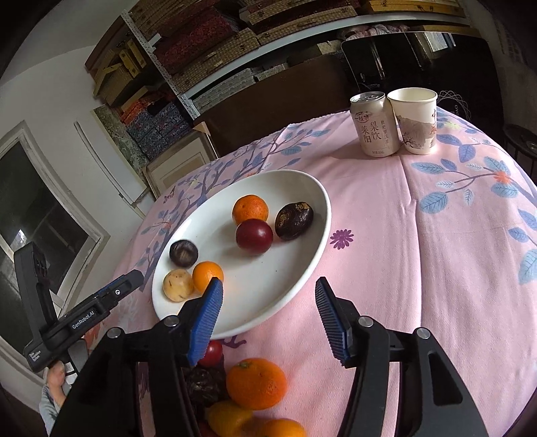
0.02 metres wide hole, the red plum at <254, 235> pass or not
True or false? false
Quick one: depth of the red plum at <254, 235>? 21.5 centimetres
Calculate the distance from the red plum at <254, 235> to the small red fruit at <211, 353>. 12.7 centimetres
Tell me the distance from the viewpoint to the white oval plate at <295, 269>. 19.6 centimetres
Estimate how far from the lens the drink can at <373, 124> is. 22.7 centimetres
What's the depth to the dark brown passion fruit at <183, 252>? 25.9 centimetres
